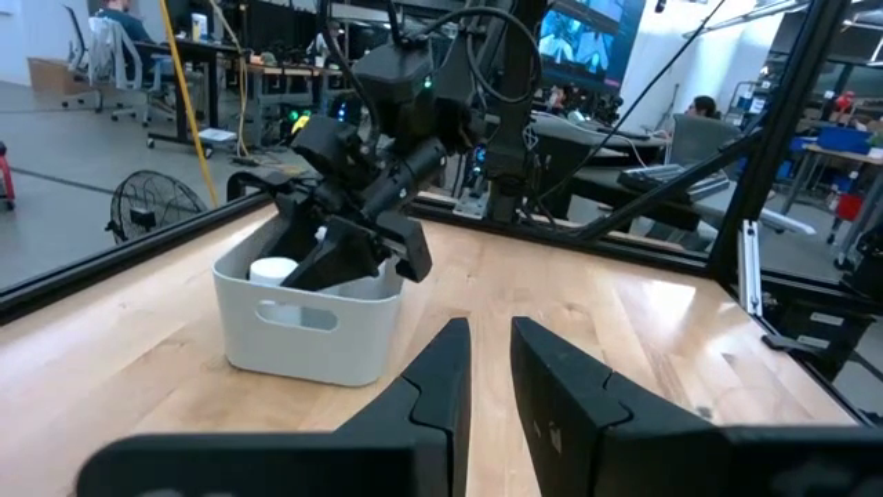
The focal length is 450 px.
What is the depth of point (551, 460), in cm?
7.8
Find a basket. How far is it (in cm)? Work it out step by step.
Position in the image: (329, 349)
Edges: (215, 285), (396, 315)
Span in the image = √((396 − 215)² + (315 − 285)²) = 183 px
Real span ≈ 13.0 cm
Depth = focal length × real span / span in the image = 450 × 13.0 / 183 = 32.0 cm
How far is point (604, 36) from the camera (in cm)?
150.2
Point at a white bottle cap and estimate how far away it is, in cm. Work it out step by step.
Position in the image: (271, 269)
Edges: (250, 271), (293, 271)
Span in the image = 293 − 250 = 43 px
Real span ≈ 3.1 cm
Depth = focal length × real span / span in the image = 450 × 3.1 / 43 = 32.4 cm
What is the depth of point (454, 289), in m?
0.535
